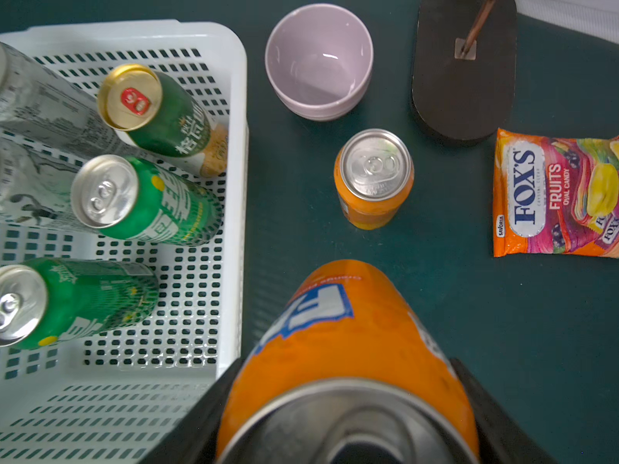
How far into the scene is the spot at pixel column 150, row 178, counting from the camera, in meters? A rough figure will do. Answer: 0.22 m.
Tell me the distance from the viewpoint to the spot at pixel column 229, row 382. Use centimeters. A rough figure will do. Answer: 7 cm.
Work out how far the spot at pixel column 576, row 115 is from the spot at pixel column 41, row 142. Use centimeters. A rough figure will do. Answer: 57 cm.
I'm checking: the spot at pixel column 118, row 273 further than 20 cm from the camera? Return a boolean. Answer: True
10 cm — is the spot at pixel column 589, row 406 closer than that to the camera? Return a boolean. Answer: False
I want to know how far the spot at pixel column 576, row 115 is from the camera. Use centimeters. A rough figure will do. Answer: 29 cm.
